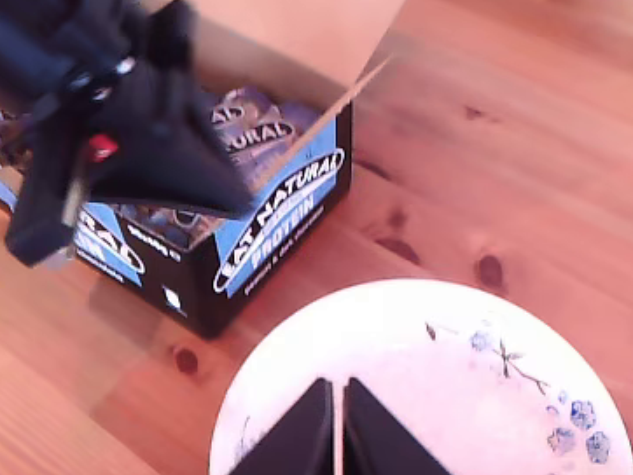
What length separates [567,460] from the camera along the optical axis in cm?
38.4

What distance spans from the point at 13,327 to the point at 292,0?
0.251m

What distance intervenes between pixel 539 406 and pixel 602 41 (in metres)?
0.326

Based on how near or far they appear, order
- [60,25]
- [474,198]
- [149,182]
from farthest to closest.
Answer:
[474,198] → [149,182] → [60,25]

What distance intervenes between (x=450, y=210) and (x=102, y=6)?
0.315 m

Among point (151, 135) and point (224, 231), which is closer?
point (151, 135)

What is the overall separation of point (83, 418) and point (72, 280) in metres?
0.093

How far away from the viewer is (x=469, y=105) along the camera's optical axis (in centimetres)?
56.2

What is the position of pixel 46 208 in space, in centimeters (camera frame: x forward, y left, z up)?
(20.8, 7.1, 0.8)

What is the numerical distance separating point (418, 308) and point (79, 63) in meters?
0.248

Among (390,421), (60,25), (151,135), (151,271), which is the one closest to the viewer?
(390,421)

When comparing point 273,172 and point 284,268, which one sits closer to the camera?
point 273,172

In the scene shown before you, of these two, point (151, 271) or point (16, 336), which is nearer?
point (151, 271)

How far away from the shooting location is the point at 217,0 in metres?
0.491

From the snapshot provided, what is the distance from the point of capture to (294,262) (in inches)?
18.93

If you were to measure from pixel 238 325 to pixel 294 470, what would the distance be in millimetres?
361

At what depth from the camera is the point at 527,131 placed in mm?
544

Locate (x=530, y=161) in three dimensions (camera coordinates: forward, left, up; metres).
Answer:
(0.527, -0.143, 0.051)

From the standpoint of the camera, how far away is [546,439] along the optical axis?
0.394m

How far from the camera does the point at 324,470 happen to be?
10.5 centimetres

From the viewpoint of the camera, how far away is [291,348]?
1.338 feet

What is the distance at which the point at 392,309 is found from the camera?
0.426 meters

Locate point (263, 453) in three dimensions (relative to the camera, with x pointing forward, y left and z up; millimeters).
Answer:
(102, 7, -28)
